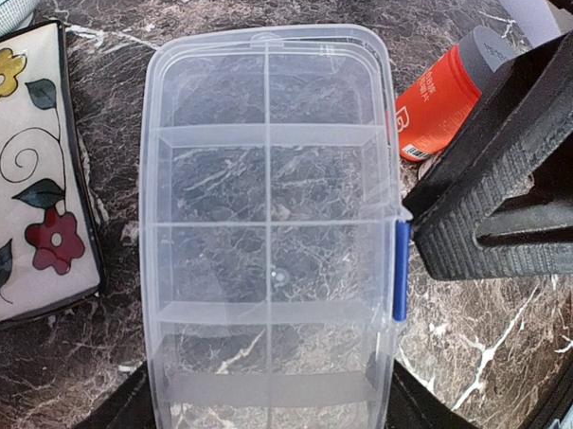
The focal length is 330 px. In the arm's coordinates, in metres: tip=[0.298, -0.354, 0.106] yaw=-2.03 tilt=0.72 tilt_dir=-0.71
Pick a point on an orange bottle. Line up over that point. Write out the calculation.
Orange bottle: at (433, 109)
Where the gripper would land: (269, 375)
Error right in the picture ≈ 0.116 m
Error up in the picture ≈ 0.132 m
Picture right, in the arm's axes = (cos(yaw), sin(yaw)) = (cos(-2.03), sin(-2.03)) = (-0.443, -0.896)
Picture up, in the arm's axes = (-sin(yaw), cos(yaw)) = (0.896, -0.443)
Move = error right × picture right + error up × picture up = 0.116 × (-0.443, -0.896) + 0.132 × (0.896, -0.443) = (0.067, -0.162) m
Target = tip + move = (0.298, -0.354) + (0.067, -0.162) = (0.365, -0.516) m
Distance to move = √(0.067² + (-0.162)²) = 0.175 m
Already lined up (within 0.02 m)? 0.175 ≥ 0.02, so no
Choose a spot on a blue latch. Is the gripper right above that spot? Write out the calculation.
Blue latch: at (401, 284)
Where the gripper would land: (269, 375)
Error right in the picture ≈ 0.023 m
Error up in the picture ≈ 0.027 m
Picture right, in the arm's axes = (cos(yaw), sin(yaw)) = (cos(-2.03), sin(-2.03)) = (-0.443, -0.896)
Picture up, in the arm's axes = (-sin(yaw), cos(yaw)) = (0.896, -0.443)
Move = error right × picture right + error up × picture up = 0.023 × (-0.443, -0.896) + 0.027 × (0.896, -0.443) = (0.014, -0.033) m
Target = tip + move = (0.298, -0.354) + (0.014, -0.033) = (0.312, -0.387) m
Distance to move = √(0.014² + (-0.033)²) = 0.036 m
Lined up (within 0.02 m)? 0.036 ≥ 0.02, so no
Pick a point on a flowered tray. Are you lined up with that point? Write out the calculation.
Flowered tray: at (33, 253)
Where the gripper would land: (269, 375)
Error right in the picture ≈ -0.123 m
Error up in the picture ≈ 0.044 m
Picture right, in the arm's axes = (cos(yaw), sin(yaw)) = (cos(-2.03), sin(-2.03)) = (-0.443, -0.896)
Picture up, in the arm's axes = (-sin(yaw), cos(yaw)) = (0.896, -0.443)
Move = error right × picture right + error up × picture up = -0.123 × (-0.443, -0.896) + 0.044 × (0.896, -0.443) = (0.094, 0.091) m
Target = tip + move = (0.298, -0.354) + (0.094, 0.091) = (0.392, -0.263) m
Distance to move = √(0.094² + 0.091²) = 0.131 m
Lined up (within 0.02 m)? 0.131 ≥ 0.02, so no
